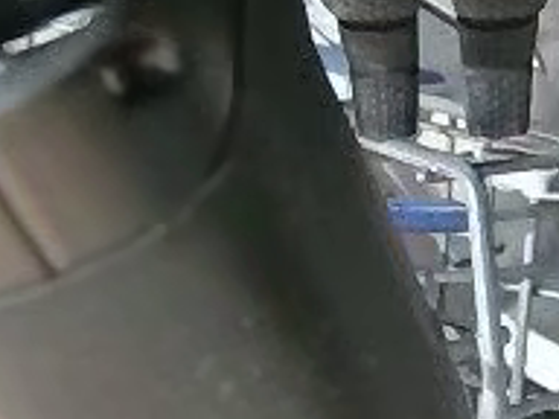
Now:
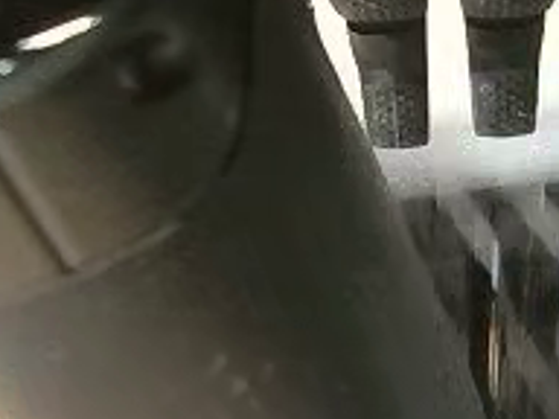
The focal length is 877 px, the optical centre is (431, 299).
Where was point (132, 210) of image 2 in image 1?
on the gripper
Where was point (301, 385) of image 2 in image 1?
on the gripper
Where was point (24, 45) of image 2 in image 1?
on the gripper
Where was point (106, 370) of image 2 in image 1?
on the gripper
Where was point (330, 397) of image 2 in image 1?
on the gripper
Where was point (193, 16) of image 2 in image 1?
on the gripper
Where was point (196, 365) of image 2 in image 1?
on the gripper
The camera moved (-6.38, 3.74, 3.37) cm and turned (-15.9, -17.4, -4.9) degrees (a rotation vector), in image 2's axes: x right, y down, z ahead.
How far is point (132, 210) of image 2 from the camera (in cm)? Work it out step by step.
In image 1: it moves with the camera, so can't triangulate
Estimated depth ≈ 5.5 cm
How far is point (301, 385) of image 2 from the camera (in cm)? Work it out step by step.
In image 1: it moves with the camera, so can't triangulate
Estimated depth ≈ 6.6 cm
